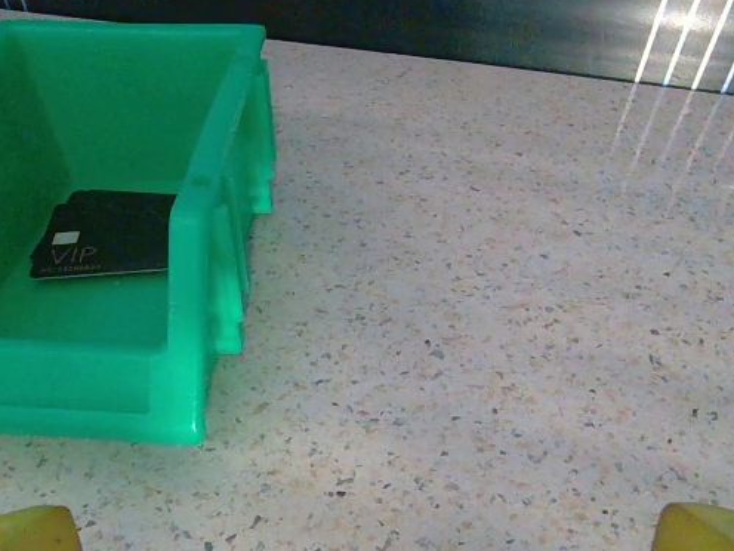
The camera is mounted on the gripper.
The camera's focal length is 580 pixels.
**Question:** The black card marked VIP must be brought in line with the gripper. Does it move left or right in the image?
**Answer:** right

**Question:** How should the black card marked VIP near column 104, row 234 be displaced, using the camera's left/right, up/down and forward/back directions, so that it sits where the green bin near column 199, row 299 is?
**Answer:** 2.7 inches to the right, 1.3 inches down, 3.8 inches back

